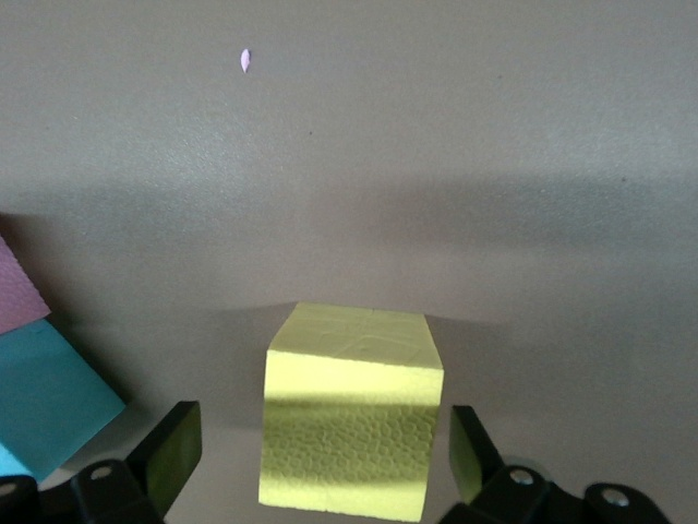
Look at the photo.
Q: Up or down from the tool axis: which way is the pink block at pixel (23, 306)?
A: up
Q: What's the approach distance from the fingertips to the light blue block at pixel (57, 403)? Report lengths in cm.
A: 2.3 centimetres
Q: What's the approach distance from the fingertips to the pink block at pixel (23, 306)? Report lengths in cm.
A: 3.8 centimetres
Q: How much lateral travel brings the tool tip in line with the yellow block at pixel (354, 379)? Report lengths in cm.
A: right: 1.1 centimetres
